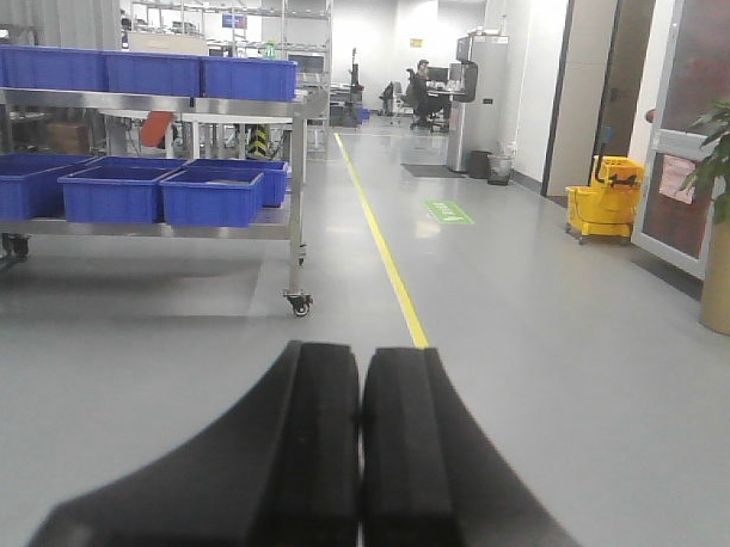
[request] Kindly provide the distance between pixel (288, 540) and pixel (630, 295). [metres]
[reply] Approximately 3.157 metres.
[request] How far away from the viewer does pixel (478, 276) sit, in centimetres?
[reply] 310.0 centimetres or so.
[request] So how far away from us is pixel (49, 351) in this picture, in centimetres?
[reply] The depth is 205.3 centimetres.
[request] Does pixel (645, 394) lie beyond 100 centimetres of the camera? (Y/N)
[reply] Y
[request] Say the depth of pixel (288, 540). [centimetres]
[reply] Roughly 7.5 centimetres.
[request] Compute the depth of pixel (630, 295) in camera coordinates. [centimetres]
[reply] Somewhere near 295.1 centimetres.
